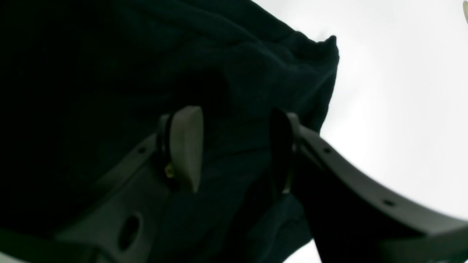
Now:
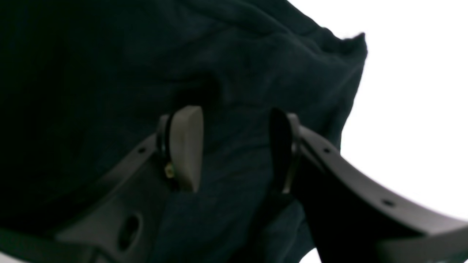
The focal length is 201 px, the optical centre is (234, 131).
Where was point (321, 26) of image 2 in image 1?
[295, 30]
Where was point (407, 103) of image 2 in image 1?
[387, 104]
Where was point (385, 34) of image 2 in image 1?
[363, 35]
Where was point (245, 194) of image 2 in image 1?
[223, 202]
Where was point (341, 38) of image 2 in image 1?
[315, 41]
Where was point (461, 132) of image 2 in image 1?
[443, 131]
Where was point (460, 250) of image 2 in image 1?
on the gripper
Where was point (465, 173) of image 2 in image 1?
[448, 172]
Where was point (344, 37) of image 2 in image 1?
[317, 39]
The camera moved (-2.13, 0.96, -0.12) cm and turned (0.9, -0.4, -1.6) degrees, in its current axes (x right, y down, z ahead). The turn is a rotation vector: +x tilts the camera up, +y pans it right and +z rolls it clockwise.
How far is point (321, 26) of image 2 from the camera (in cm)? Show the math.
In image 1: (295, 30)
Lens distortion: small
Corrected for the turn = (295, 30) rotated by (-0.9, 0.4, 1.6) degrees = (299, 35)
Parallax in x = 299 - 321 = -22 px
Pixels from centre = 299 - 234 = 65 px
Depth = (focal length * move right - pixels from centre * move ahead) / parallax = (201 * (-2.13) - 65 * (-0.12)) / (-22) = (-428.13 - (-7.8)) / (-22) = -420.33 / (-22) = 19.1 cm
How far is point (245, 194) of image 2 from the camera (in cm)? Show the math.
In image 1: (223, 202)
Lens distortion: small
Corrected for the turn = (223, 202) rotated by (-0.9, 0.4, 1.6) degrees = (222, 205)
Parallax in x = 222 - 245 = -23 px
Pixels from centre = 222 - 234 = -12 px
Depth = (focal length * move right - pixels from centre * move ahead) / parallax = (201 * (-2.13) - (-12) * (-0.12)) / (-23) = (-428.13 - 1.44) / (-23) = -429.57 / (-23) = 18.7 cm
